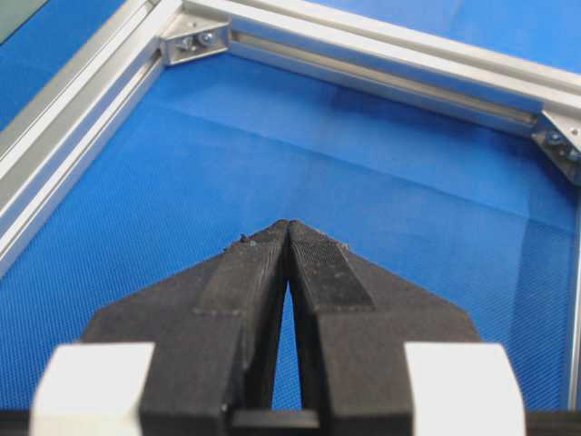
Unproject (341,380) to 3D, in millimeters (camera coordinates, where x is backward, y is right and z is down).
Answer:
(-64, 7, 18)

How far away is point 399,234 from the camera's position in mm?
260

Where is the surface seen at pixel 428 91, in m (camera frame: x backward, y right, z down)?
(-0.301, 0.077, -0.064)

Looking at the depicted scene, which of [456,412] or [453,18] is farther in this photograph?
[453,18]

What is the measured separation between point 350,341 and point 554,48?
0.346m

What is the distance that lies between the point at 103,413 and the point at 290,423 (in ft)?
0.071

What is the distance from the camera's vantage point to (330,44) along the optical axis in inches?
11.69

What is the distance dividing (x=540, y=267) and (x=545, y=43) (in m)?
0.173

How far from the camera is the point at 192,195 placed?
0.870ft

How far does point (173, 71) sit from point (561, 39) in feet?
0.790

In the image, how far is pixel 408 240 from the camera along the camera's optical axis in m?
0.259

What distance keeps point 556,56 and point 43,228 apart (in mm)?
305

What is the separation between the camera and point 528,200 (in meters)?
0.276

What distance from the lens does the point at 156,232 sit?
252 mm

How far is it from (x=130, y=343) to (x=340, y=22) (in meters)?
0.265

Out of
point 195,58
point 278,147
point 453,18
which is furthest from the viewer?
point 453,18

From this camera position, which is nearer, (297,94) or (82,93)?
(82,93)

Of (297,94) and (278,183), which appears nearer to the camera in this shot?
(278,183)

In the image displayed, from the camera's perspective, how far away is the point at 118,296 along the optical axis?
0.762ft

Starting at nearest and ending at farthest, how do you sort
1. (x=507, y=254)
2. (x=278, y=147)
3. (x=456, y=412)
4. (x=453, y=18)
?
(x=456, y=412) → (x=507, y=254) → (x=278, y=147) → (x=453, y=18)

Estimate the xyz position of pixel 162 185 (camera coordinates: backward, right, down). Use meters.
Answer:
(-0.268, -0.055, -0.013)

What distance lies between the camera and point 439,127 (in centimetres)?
30.3

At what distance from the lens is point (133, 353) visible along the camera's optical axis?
6.8 cm
